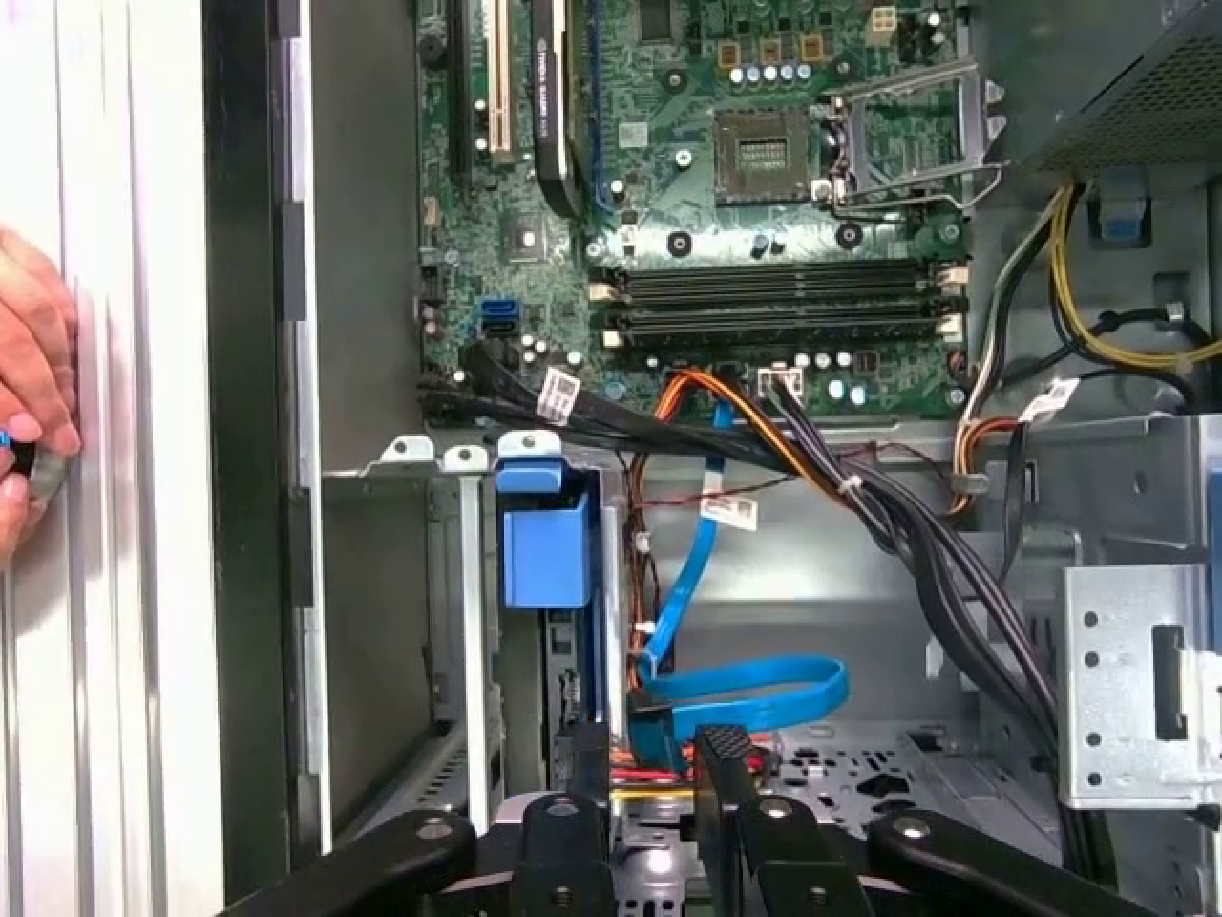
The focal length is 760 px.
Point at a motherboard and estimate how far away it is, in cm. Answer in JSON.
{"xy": [722, 186], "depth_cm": 34.1}
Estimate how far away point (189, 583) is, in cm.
38.5
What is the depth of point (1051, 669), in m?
0.243
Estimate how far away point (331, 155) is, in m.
0.252
